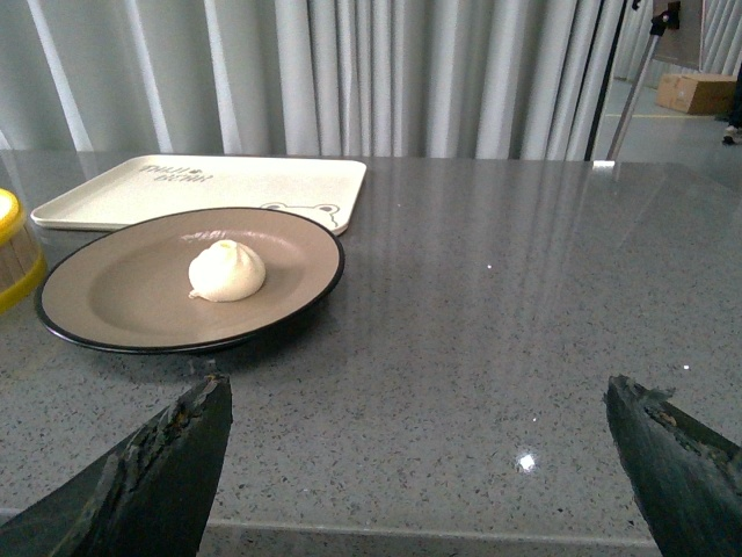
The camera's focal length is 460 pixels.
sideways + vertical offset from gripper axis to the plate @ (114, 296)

left: 20.7 centimetres and down: 11.6 centimetres

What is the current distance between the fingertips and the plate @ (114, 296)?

32.7 centimetres

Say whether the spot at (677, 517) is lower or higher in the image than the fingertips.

lower

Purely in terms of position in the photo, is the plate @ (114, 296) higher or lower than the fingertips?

higher

